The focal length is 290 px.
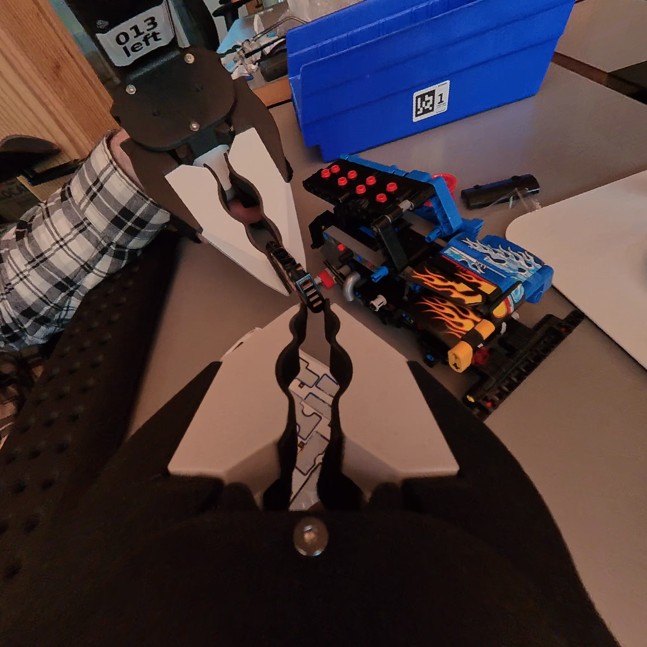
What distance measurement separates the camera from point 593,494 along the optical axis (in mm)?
138

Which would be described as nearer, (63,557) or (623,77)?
(63,557)

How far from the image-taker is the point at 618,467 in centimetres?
14.2

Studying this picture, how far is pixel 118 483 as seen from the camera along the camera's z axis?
0.190ft

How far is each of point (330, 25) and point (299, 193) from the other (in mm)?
280

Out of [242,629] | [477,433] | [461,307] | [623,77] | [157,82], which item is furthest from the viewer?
[623,77]

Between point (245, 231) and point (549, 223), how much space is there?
9.19 inches

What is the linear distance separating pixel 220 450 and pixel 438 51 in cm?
41.9

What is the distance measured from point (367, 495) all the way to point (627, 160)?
36.4 cm

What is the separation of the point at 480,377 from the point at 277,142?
0.193 meters

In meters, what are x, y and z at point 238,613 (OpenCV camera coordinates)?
(-0.012, 0.041, 0.039)

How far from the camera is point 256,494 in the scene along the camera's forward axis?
0.241 ft

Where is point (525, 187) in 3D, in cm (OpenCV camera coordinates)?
(16.9, -11.4, 25.8)

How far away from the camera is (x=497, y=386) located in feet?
0.523

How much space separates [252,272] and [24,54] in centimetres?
58.5

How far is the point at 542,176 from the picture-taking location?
279 mm

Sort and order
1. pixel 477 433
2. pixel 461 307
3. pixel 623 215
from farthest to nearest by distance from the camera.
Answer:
pixel 623 215
pixel 461 307
pixel 477 433

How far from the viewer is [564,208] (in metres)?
0.246

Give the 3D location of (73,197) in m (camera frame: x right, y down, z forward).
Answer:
(-0.228, -0.114, 0.264)

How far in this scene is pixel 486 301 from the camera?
0.144m

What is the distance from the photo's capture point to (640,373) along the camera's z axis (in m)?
0.165

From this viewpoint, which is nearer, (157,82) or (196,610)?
(196,610)

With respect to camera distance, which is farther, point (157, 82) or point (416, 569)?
point (157, 82)
